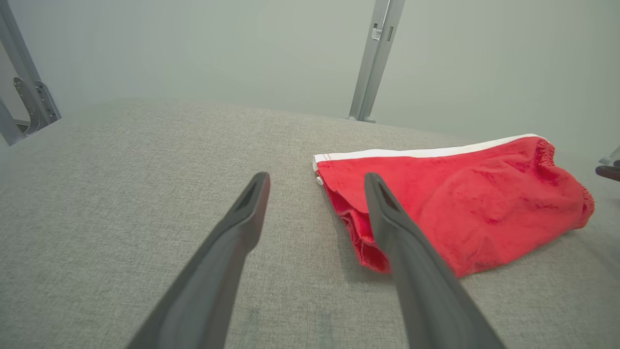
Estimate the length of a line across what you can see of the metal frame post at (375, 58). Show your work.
True span ~ 6.8 cm
Endpoints: (363, 56), (386, 61)
Span in pixels = sqrt((386 - 363)**2 + (61 - 56)**2) = 24 px
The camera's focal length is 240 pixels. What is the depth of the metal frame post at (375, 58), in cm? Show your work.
Distance from the camera = focal length * true span / span in pixels = 240 * 6.8 / 24 = 68.0 cm
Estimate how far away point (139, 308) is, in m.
0.15
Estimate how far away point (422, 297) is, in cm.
6.1
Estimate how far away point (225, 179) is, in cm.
24.9
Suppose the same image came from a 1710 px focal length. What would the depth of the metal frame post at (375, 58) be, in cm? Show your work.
Distance from the camera = focal length * true span / span in pixels = 1710 * 6.8 / 24 = 484.5 cm
